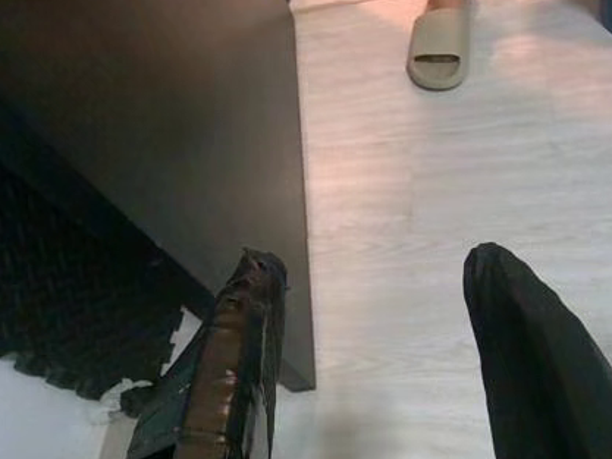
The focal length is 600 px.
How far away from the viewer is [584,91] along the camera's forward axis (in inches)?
34.99

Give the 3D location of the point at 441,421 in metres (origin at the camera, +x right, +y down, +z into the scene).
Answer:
(0.161, 0.228, 0.718)

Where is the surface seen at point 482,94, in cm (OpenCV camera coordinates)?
(27.7, -21.2, 93.9)

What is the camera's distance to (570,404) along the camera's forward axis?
7.0cm

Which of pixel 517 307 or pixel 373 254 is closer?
pixel 517 307

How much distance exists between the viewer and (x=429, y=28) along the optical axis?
37.98 inches

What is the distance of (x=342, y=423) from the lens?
0.75 m

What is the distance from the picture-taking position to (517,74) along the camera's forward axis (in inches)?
36.93

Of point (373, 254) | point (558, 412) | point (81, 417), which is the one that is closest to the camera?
point (558, 412)

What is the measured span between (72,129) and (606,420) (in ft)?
1.19

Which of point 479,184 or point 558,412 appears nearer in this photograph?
point 558,412

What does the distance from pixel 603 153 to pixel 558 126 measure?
0.248ft

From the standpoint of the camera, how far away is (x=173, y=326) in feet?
2.86

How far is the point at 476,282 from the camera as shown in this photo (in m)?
0.10

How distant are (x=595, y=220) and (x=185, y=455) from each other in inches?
32.41

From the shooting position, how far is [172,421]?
6.8cm

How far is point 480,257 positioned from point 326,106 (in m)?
0.94
